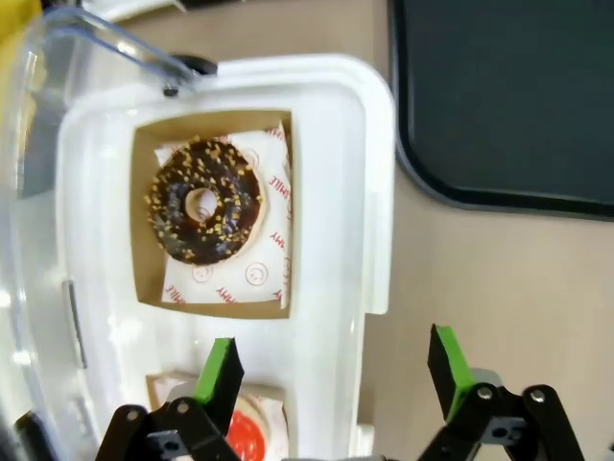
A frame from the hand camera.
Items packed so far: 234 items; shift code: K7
How far is the square cardboard holder at 145,221 from me, looking through this camera? Give it in millimeters. Answer: Maybe 259 mm.
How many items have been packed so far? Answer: So far, 234 items have been packed.
Pixel 85,166: more than 200 mm from the lens or not? (yes/no) Answer: yes
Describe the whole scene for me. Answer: A white container with a clear lid sits open on a beige surface, holding food in cardboard boxes lined with printed paper. A black tray lies at the upper right. Two black gripper fingers with green parts reach in from the bottom edge.
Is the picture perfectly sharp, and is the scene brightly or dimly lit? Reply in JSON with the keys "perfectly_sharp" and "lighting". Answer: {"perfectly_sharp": false, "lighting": "bright"}
Which is closer: pixel 203,387, pixel 298,144? Answer: Going with pixel 203,387.
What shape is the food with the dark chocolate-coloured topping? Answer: It is a round ring with a hole in the middle.
